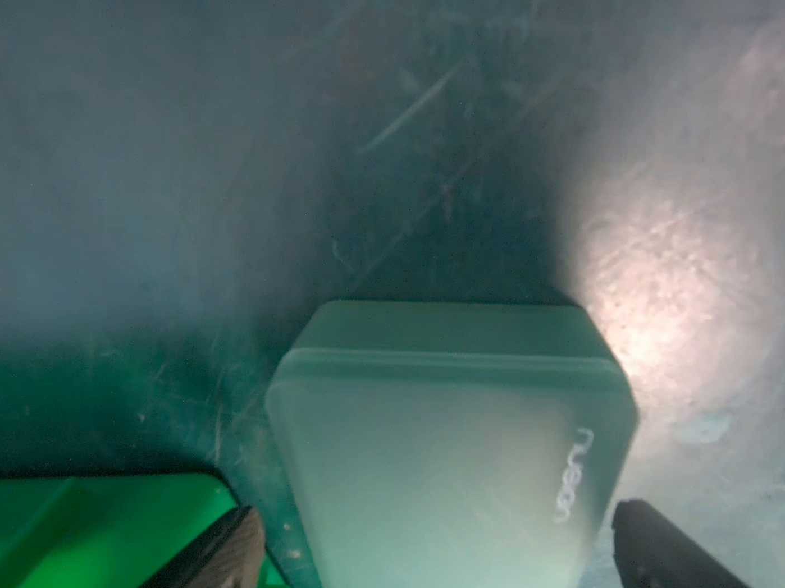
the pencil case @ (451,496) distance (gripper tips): 2.2cm
